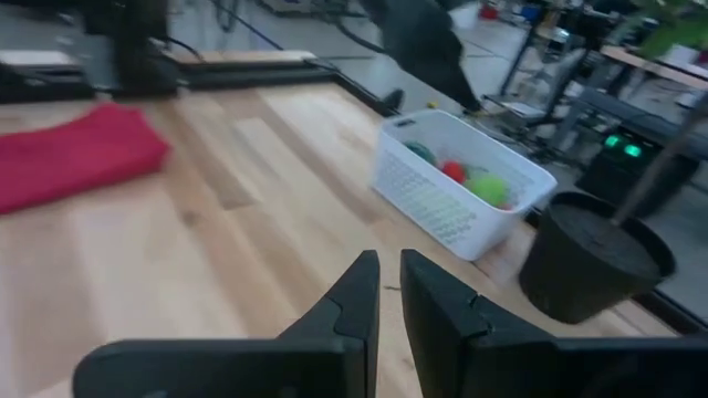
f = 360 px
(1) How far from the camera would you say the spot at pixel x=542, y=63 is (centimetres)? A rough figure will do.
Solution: 360 cm
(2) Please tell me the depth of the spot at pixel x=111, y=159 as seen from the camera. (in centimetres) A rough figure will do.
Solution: 37 cm
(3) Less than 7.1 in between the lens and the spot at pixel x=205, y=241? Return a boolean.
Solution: false
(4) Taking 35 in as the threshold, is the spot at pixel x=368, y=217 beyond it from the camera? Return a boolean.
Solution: false
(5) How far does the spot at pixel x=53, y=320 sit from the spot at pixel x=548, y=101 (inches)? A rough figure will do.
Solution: 132 in
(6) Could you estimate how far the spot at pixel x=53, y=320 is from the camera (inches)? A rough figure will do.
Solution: 10 in
